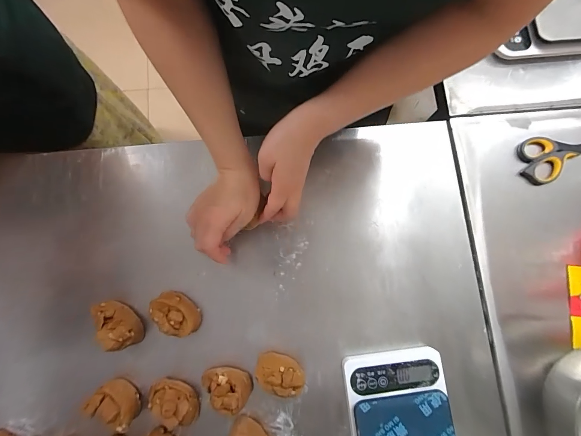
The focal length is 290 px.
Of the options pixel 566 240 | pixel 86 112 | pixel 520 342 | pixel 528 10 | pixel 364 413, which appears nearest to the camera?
pixel 528 10

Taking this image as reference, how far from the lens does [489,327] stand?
425 mm

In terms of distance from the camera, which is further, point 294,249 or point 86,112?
point 86,112

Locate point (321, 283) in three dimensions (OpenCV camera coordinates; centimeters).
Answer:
(4.6, 9.7, 43.4)

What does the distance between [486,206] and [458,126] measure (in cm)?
13.8

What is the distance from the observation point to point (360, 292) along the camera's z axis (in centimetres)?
43.1

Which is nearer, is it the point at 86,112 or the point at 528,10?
the point at 528,10

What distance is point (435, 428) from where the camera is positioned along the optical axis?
0.370 meters

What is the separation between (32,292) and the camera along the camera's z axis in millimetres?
438

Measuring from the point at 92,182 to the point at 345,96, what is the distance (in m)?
0.401

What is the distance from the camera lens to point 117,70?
1.525 metres

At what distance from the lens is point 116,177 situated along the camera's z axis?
1.514ft

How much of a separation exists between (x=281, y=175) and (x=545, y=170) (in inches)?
17.44

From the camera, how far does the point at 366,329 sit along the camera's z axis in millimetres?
420

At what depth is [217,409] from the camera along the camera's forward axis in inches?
14.42

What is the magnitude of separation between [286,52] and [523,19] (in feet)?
0.678

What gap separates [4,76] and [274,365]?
59.7cm

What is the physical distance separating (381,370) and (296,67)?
38.7 centimetres

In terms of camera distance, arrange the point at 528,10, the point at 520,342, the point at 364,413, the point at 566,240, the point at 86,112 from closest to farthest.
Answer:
1. the point at 528,10
2. the point at 364,413
3. the point at 520,342
4. the point at 566,240
5. the point at 86,112

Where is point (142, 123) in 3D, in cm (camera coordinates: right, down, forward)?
(-48.2, -30.5, 95.0)

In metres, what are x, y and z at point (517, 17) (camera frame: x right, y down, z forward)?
(0.194, -0.172, 0.251)

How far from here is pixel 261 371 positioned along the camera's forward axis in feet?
1.257
